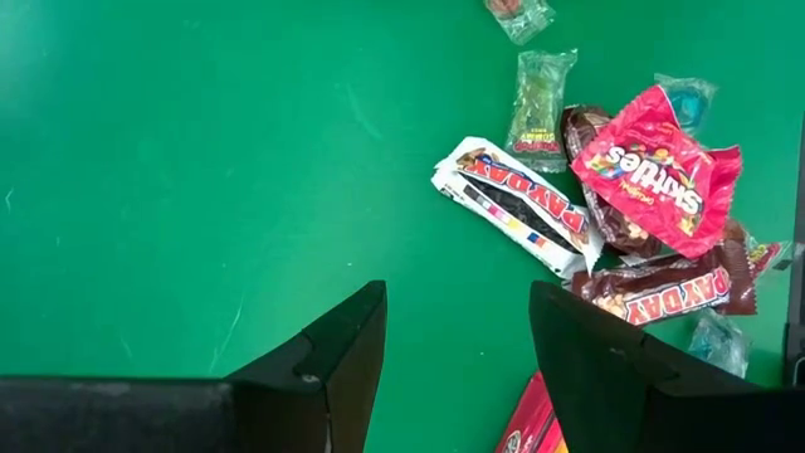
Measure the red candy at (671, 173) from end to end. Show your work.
True size ≈ 7.9 cm
Endpoints: (607, 124), (727, 216)
Size in the image = √((727 − 607)² + (216 − 124)²) = 151 px
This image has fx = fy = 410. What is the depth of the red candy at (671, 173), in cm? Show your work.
Distance = focal length × true size ÷ size in the image = 410 × 7.9 ÷ 151 = 21.5 cm
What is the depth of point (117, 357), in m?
0.218
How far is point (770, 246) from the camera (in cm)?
21.8
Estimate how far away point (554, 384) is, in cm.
8.9
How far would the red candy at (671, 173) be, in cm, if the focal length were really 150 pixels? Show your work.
Distance = focal length × true size ÷ size in the image = 150 × 7.9 ÷ 151 = 7.8 cm
